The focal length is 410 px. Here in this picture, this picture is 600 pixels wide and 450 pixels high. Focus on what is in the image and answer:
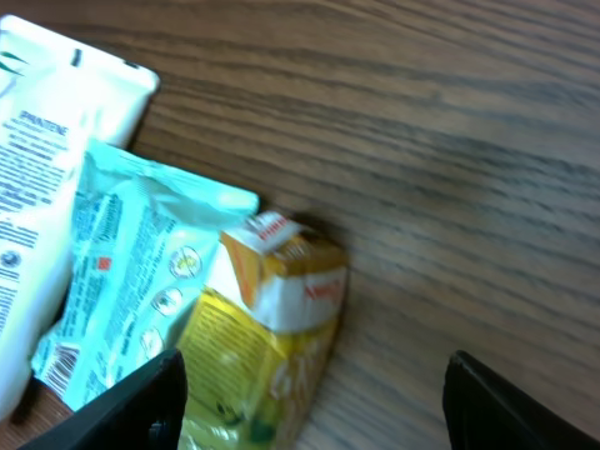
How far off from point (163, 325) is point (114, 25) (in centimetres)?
15.0

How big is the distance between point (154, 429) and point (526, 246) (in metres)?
0.13

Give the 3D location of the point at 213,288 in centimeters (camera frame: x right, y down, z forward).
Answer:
(-3.0, 2.2, 14.0)

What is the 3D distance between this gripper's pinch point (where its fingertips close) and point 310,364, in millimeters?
47

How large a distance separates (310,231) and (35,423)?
7.66 inches

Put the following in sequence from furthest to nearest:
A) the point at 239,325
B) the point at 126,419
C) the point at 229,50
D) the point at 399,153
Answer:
1. the point at 229,50
2. the point at 399,153
3. the point at 239,325
4. the point at 126,419

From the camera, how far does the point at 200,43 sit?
18.7 centimetres

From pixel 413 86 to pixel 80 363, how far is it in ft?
0.60

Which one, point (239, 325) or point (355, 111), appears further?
point (355, 111)

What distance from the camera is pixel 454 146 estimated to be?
5.91 inches

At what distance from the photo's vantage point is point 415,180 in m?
0.15

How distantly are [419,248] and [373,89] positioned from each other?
0.07m

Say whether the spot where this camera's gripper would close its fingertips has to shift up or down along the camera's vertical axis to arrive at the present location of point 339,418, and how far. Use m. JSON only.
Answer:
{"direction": "down", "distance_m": 0.045}

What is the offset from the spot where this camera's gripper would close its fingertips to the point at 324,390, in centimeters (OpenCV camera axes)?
(0.8, 3.5, 7.4)

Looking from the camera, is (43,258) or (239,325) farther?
(43,258)

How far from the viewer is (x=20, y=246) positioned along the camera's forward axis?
0.603ft

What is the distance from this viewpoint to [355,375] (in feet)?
0.54

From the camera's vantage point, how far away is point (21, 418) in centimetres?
22.8

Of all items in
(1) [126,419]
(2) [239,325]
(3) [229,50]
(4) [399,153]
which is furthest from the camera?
(3) [229,50]

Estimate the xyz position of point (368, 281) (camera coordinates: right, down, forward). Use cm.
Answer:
(2.7, 2.3, 16.2)

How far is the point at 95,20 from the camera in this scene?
207mm

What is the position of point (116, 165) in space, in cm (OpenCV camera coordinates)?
(-7.9, -2.6, 17.8)

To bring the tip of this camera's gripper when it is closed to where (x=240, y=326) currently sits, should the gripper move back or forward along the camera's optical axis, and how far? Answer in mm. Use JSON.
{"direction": "forward", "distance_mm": 34}

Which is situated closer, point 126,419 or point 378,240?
point 126,419

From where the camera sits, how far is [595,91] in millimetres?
134

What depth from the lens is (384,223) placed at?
0.16m

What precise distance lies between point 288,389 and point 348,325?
1.69 inches
